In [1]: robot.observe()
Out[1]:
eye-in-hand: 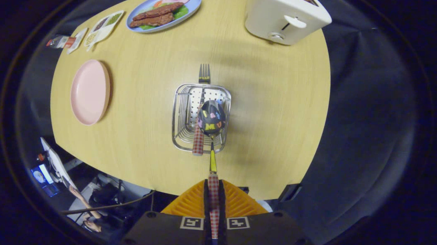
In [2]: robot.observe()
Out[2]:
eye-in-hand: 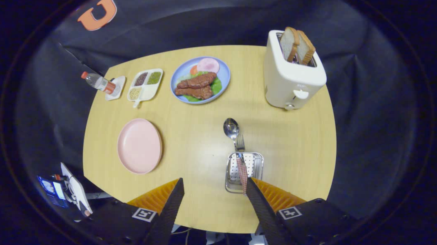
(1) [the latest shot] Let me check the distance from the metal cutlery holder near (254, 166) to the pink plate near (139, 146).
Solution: I get 15.2 inches.
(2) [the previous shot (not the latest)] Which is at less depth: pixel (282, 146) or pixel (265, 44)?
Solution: The closer one is pixel (265, 44).
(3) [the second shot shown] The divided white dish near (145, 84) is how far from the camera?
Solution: Close to 18.5 inches.
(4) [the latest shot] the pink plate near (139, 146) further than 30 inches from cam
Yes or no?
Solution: no
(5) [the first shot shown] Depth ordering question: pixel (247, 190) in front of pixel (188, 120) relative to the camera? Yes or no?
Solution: no
